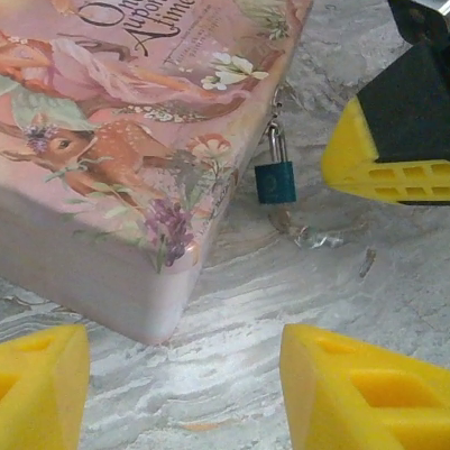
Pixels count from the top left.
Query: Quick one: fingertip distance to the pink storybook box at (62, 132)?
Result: The Euclidean distance from the gripper fingertips to the pink storybook box at (62, 132) is 12 cm.
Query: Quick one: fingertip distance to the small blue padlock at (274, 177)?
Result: The Euclidean distance from the gripper fingertips to the small blue padlock at (274, 177) is 18 cm.
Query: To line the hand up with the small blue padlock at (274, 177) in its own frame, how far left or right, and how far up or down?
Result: To line the gripper up with the small blue padlock at (274, 177) in its own frame, it should move 5 cm to the right and 4 cm down.
